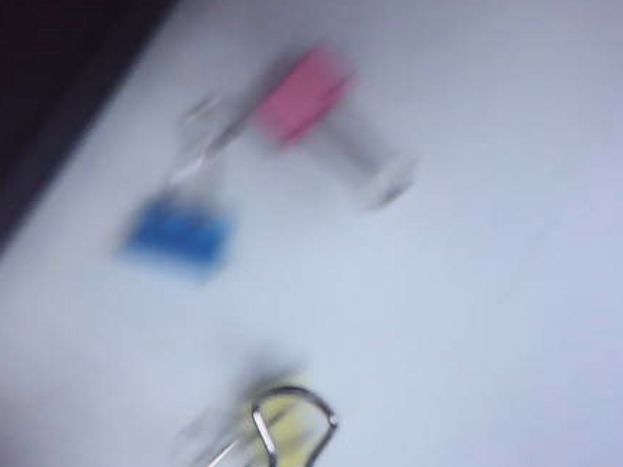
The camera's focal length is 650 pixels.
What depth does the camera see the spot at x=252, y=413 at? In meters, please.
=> About 0.194 m.
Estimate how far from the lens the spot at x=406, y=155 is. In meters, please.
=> About 0.192 m.
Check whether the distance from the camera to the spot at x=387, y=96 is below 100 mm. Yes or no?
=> No.
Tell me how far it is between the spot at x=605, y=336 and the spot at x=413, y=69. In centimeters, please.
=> About 9.8 cm.
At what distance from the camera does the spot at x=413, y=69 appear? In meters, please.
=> About 0.192 m.
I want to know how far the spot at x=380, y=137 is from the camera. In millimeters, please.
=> About 192 mm.
